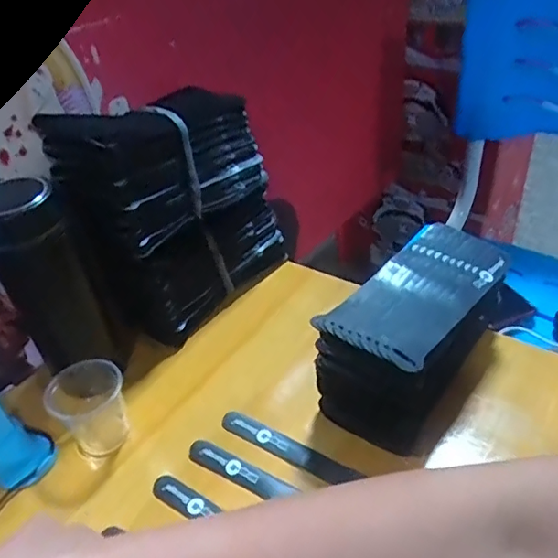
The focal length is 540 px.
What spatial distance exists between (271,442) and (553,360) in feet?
0.967

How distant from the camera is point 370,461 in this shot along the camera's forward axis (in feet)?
1.523

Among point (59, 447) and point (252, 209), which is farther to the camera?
point (252, 209)

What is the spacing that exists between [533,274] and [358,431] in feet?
1.627

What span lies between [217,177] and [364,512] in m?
0.439

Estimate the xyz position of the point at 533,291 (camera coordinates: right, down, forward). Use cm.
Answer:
(38.8, 1.9, 81.7)

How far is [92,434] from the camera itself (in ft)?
1.587

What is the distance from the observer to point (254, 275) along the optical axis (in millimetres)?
702

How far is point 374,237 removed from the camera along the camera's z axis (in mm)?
1497

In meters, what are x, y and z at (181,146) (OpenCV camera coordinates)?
(-0.104, -0.141, 0.574)

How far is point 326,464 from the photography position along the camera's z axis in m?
0.450

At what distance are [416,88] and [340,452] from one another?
1571mm

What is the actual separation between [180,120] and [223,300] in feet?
0.696

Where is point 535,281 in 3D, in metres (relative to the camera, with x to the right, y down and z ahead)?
(0.389, 0.003, 0.814)

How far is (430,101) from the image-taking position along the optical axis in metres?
1.733

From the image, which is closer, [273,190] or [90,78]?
[90,78]

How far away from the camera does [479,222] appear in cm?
129.5

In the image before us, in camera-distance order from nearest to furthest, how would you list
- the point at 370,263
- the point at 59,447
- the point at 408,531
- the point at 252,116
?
1. the point at 408,531
2. the point at 59,447
3. the point at 370,263
4. the point at 252,116

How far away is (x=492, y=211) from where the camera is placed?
1.424 m

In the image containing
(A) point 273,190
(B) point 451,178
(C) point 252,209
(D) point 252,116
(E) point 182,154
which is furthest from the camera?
(A) point 273,190

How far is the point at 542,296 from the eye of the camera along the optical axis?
81.7 centimetres

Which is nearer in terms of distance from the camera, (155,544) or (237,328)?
(155,544)

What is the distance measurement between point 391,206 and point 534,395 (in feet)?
3.348
